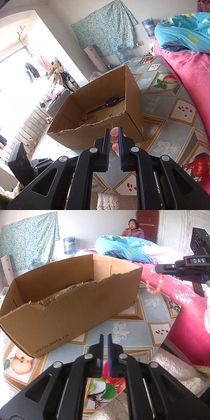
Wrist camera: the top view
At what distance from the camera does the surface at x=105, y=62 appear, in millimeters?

Roughly 2233 millimeters from the viewpoint.

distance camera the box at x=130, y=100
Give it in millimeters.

Approximately 194 millimeters.

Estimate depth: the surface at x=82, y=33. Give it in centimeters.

The depth is 180.8 centimeters.

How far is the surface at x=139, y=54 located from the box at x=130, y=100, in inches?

I'd say 85.5 inches.

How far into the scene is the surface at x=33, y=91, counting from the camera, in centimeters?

That's 219.1 centimeters.

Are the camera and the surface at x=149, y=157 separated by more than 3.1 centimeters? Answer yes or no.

yes

